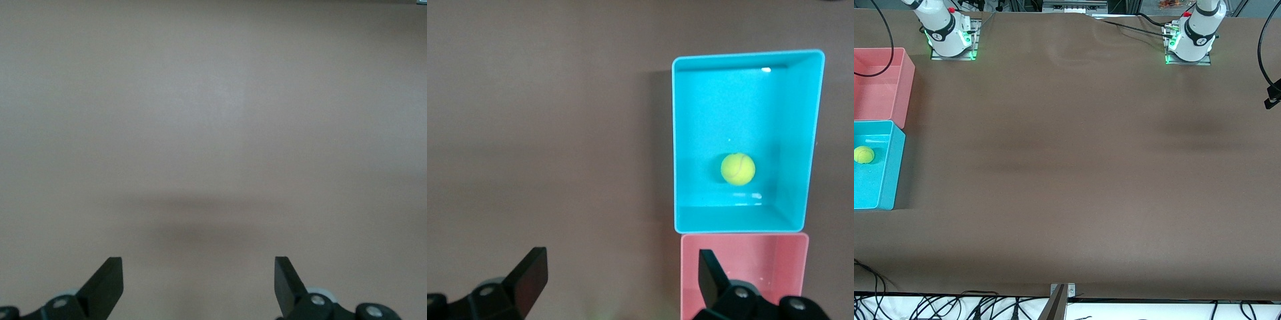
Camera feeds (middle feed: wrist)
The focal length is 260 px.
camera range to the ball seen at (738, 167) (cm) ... 50
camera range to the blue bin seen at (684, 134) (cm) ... 55
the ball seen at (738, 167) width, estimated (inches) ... 3
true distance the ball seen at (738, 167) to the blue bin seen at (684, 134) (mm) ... 128
